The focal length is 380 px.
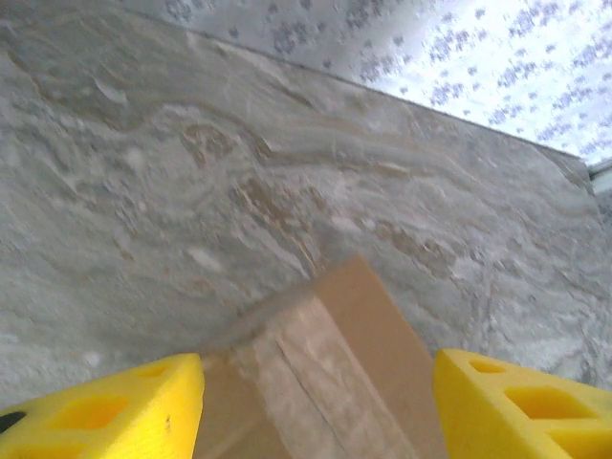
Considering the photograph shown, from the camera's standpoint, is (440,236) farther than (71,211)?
Yes

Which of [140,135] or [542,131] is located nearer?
[140,135]

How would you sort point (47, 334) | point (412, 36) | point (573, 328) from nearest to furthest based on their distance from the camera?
1. point (47, 334)
2. point (412, 36)
3. point (573, 328)

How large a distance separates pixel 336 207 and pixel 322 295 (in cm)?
23.6

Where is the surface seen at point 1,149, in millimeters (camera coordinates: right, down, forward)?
(-246, -64, 295)

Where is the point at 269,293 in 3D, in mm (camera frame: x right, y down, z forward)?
(-39, 59, 352)

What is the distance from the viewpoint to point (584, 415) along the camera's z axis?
0.200 ft

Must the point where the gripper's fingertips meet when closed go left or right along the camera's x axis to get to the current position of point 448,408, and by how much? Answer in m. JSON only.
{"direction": "right", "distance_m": 0.030}

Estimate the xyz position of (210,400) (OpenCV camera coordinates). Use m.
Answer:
(-0.041, 0.070, 0.155)

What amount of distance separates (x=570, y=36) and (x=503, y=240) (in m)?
0.256

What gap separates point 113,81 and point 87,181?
0.106m

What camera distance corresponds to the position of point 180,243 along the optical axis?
0.332 metres

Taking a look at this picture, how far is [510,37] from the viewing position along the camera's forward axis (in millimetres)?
427

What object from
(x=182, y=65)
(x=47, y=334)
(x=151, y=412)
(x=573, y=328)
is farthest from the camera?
(x=573, y=328)

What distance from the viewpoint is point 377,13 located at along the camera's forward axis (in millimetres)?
394

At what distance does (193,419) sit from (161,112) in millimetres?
339

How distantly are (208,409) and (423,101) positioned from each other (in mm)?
498

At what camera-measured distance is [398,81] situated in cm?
49.1

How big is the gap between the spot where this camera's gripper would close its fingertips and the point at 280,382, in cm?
8.2

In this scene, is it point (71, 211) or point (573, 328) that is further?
point (573, 328)

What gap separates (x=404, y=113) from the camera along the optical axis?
51.4 cm

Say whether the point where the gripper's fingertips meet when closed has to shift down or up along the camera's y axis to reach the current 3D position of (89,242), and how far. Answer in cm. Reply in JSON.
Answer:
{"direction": "up", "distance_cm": 2.5}

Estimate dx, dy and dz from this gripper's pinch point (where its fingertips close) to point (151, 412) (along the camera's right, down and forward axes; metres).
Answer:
(-0.030, -0.003, -0.027)

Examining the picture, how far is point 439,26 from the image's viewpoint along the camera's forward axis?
41.1 centimetres

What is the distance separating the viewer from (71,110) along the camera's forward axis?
327 millimetres

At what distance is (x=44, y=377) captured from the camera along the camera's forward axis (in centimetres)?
26.2
